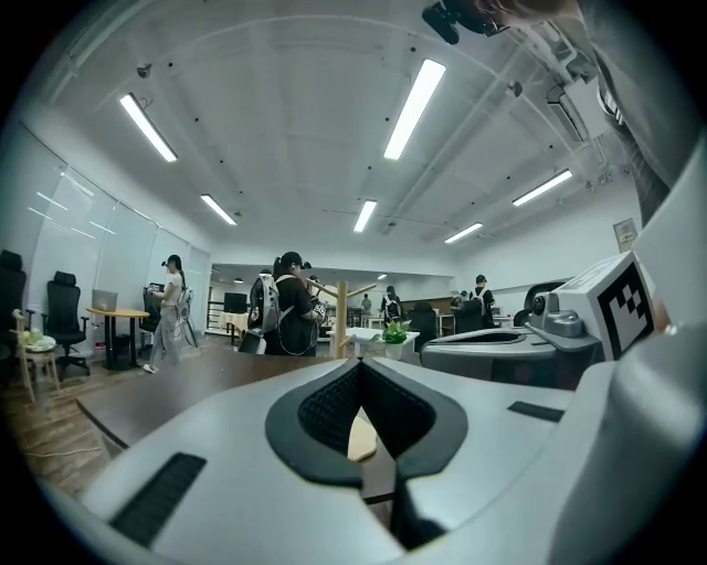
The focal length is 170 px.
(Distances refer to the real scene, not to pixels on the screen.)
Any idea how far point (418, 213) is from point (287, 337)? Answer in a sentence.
In the real scene, point (418, 213) and point (287, 337) are separated by 4.24 m, point to point.

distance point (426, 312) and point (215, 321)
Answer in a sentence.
The segment joining point (426, 312) and point (215, 321) has a length of 5.53 m.

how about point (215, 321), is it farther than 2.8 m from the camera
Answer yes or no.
Yes.

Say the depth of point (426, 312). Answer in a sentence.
In this image, the depth of point (426, 312) is roughly 2.62 m.

